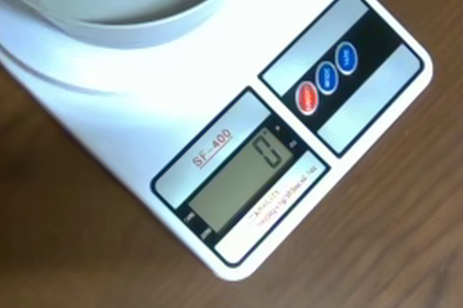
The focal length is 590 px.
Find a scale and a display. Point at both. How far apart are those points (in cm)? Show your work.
Scale: at (231, 117), depth ≈ 27.2 cm
Display: at (262, 157), depth ≈ 27.2 cm
Difference across the image ≈ 2.3 cm
Depth difference = 27.2 - 27.2 = 0.0 cm
Straight-line distance = √(difference across the image² + depth difference²) = √(2.3² + 0.0²) = 2.3 cm
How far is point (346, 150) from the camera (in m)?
0.279
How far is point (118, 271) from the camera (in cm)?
27.6
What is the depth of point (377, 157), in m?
0.295
